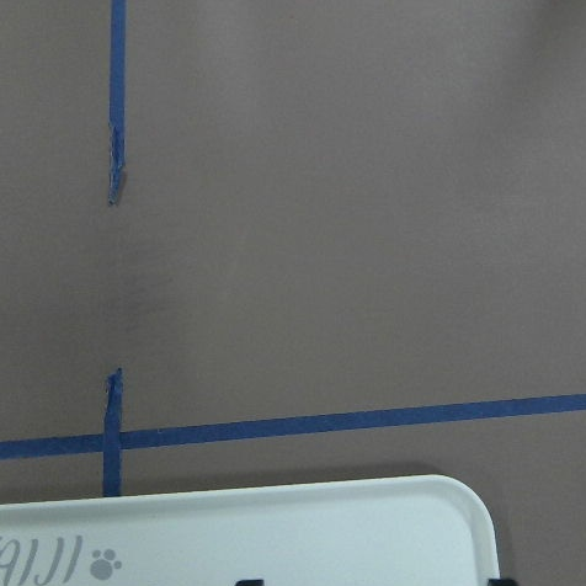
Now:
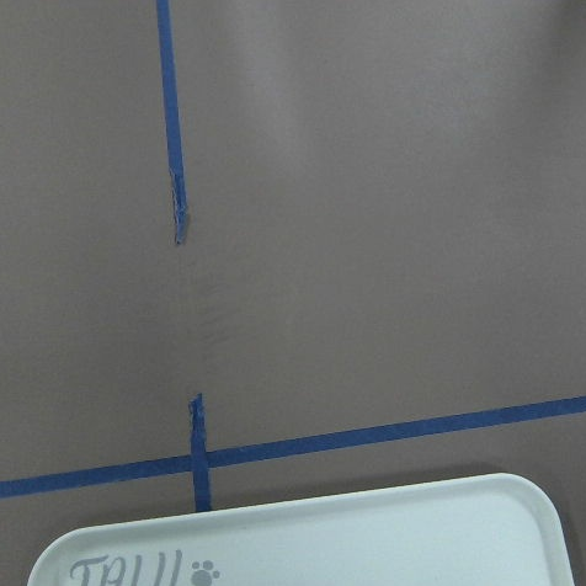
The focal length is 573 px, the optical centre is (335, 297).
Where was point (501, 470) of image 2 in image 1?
[437, 472]
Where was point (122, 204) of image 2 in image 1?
[51, 157]
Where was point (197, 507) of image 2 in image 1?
[105, 491]
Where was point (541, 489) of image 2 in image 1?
[477, 494]
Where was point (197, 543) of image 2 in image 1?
[100, 530]
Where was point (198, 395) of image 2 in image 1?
[118, 370]
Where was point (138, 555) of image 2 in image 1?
[34, 539]
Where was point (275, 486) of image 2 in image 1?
[191, 474]
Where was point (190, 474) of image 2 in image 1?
[100, 455]
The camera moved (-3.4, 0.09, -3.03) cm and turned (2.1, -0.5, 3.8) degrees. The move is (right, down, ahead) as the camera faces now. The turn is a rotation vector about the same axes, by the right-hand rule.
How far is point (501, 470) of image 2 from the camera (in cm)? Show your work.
Match in image 1: (437, 472)
Lens distortion: small
Corrected for the turn = (437, 472) rotated by (-2.1, 0.5, -3.8) degrees = (456, 488)
Parallax in x = 456 - 501 = -45 px
Pixels from centre = 456 - 335 = 121 px
Depth = (focal length × move right - pixels from centre × move ahead) / parallax = (573 × (-3.4) - 121 × (-3.03)) / (-45) = (-1948.2 - (-366.63)) / (-45) = -1581.57 / (-45) = 35.1 cm
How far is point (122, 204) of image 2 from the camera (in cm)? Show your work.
Match in image 1: (51, 157)
Lens distortion: small
Corrected for the turn = (51, 157) rotated by (-2.1, 0.5, -3.8) degrees = (51, 198)
Parallax in x = 51 - 122 = -71 px
Pixels from centre = 51 - 335 = -284 px
Depth = (focal length × move right - pixels from centre × move ahead) / parallax = (573 × (-3.4) - (-284) × (-3.03)) / (-71) = (-1948.2 - 860.52) / (-71) = -2808.72 / (-71) = 39.6 cm
